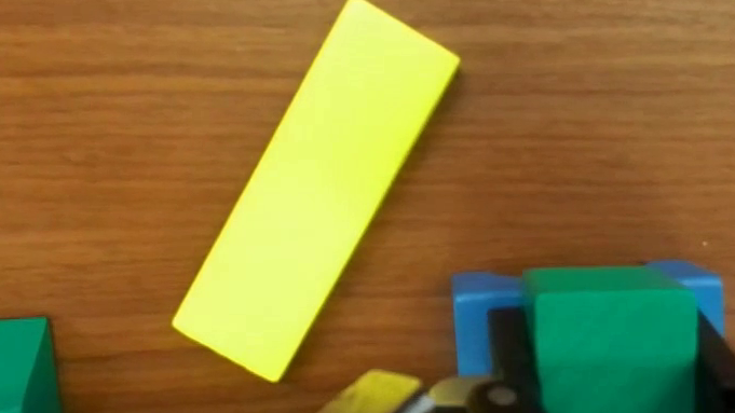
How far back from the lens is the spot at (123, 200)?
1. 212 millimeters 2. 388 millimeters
1.
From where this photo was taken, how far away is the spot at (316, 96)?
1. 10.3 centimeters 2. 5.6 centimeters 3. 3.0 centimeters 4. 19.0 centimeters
4.
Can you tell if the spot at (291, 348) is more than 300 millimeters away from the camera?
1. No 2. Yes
1.
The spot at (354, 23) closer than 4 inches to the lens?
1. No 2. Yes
1.
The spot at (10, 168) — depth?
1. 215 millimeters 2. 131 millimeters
1.
